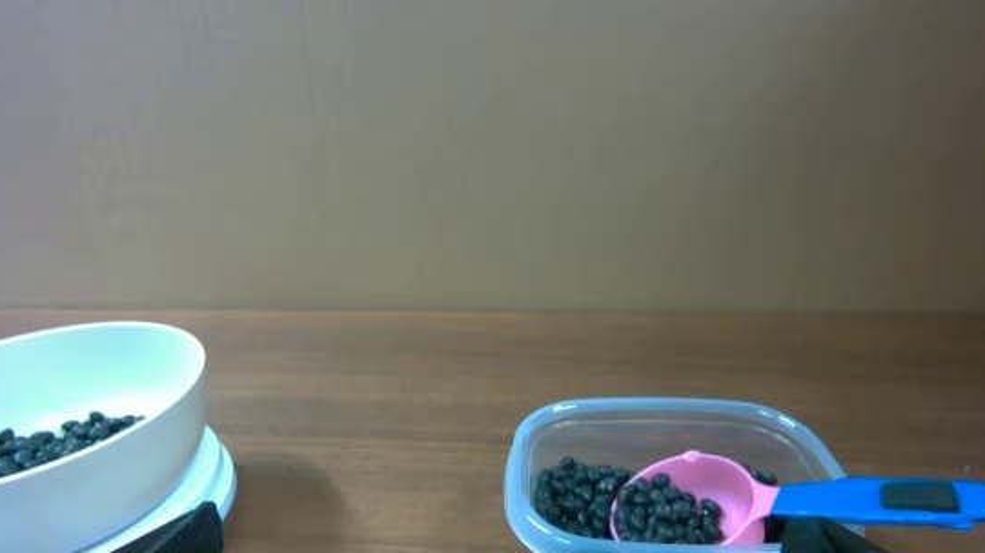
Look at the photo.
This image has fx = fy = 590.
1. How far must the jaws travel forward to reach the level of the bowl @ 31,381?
The bowl @ 31,381: 244 mm.
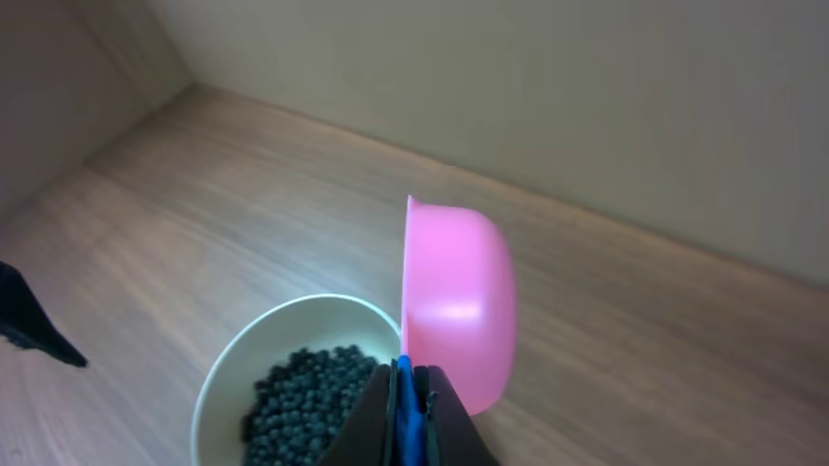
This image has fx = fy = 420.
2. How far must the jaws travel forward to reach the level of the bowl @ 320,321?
The bowl @ 320,321: 231 mm.
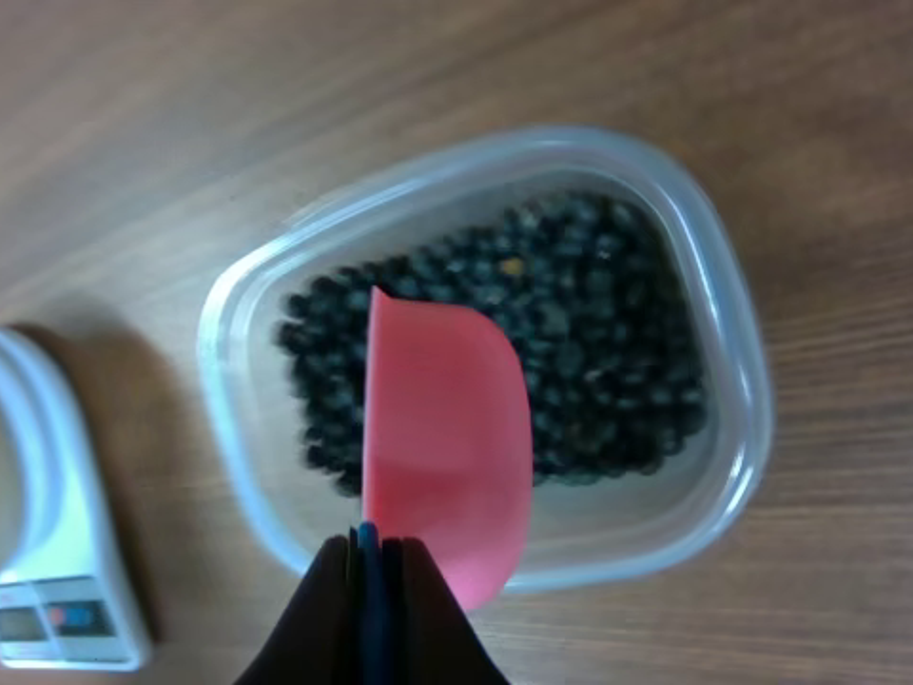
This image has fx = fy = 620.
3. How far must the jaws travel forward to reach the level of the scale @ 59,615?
The scale @ 59,615: 198 mm.
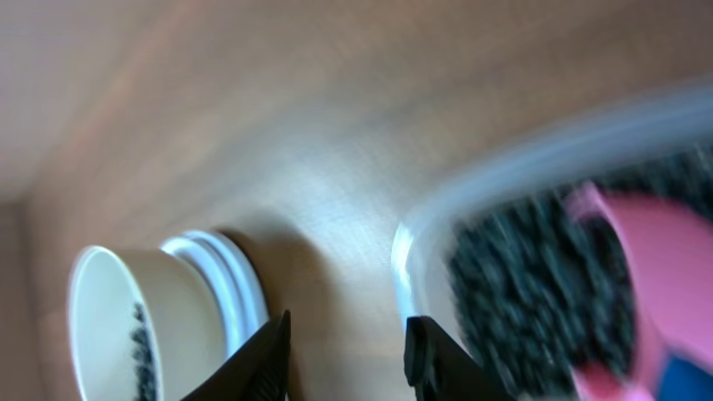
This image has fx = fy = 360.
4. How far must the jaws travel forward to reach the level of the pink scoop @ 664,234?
The pink scoop @ 664,234: 40 mm.
